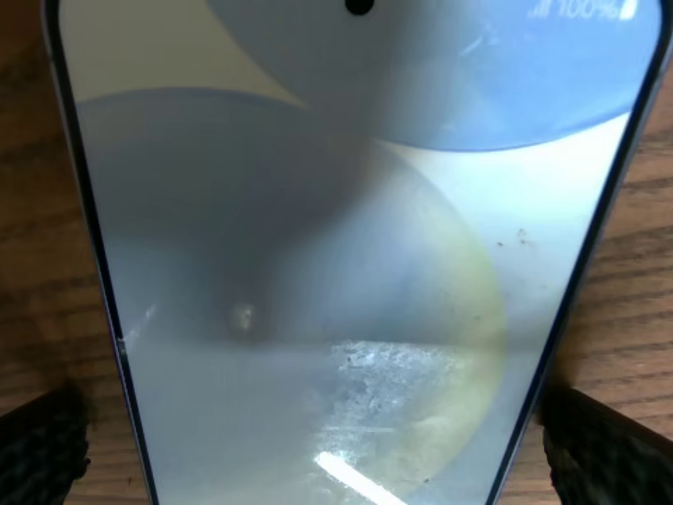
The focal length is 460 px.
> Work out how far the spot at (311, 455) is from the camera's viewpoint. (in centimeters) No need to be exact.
9 cm
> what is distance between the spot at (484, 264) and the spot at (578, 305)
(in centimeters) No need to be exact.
3 cm
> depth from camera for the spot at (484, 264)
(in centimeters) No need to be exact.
7 cm
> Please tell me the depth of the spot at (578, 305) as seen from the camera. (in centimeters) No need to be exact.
9 cm
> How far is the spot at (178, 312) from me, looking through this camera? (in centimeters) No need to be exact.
7 cm
